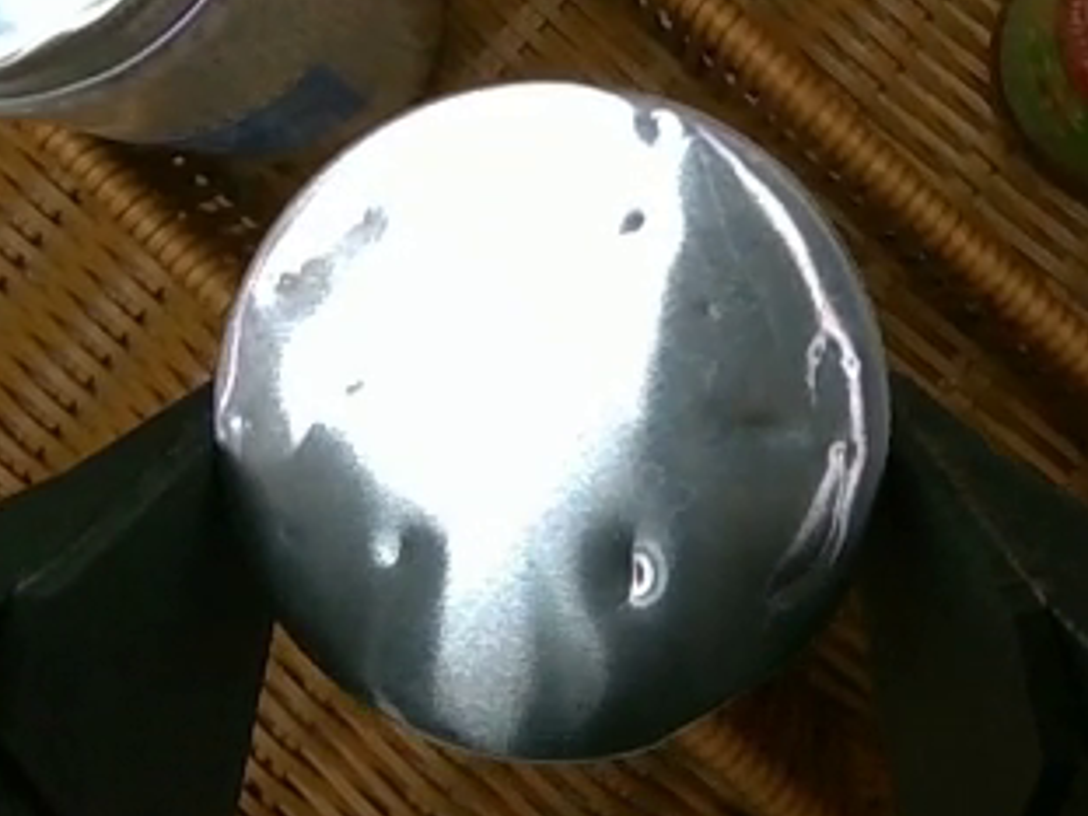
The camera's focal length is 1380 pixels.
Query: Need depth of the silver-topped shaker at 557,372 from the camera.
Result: 4.4 inches, roughly.
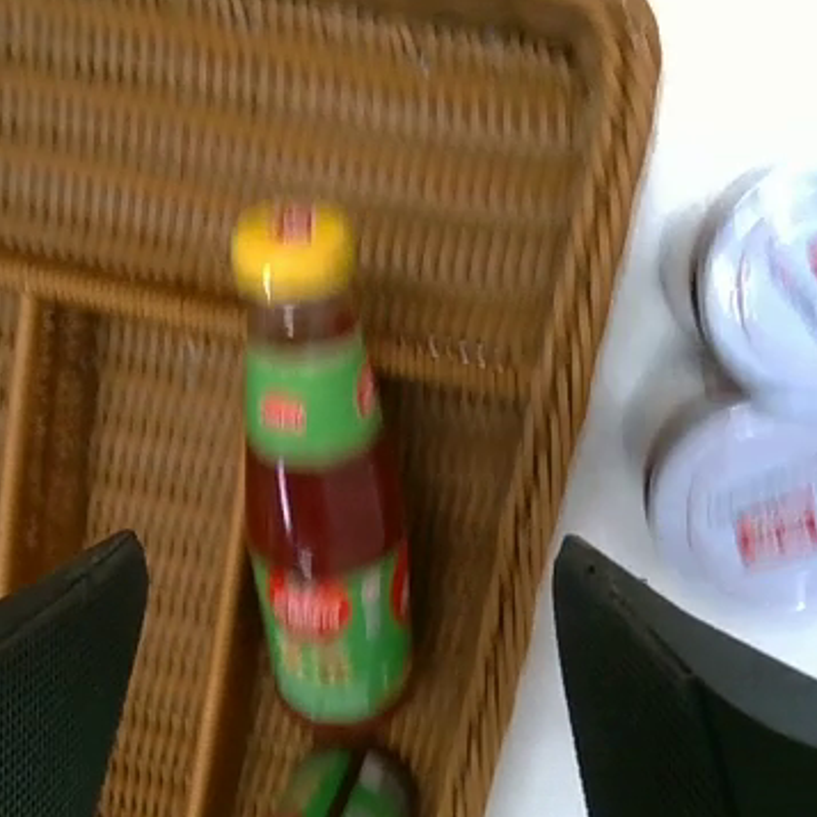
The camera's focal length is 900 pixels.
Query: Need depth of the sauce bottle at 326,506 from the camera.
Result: 10.6 inches, roughly.
